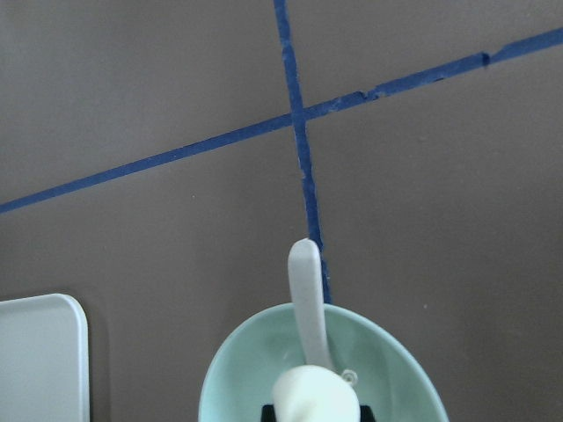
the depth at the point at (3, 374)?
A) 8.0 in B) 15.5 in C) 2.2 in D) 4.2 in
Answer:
B)
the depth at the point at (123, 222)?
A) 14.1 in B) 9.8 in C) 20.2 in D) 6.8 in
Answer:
A)
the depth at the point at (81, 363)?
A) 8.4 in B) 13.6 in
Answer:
B)
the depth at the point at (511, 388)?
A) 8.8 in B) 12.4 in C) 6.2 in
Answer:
A)
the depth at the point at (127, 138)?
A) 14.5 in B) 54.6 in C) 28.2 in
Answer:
A)
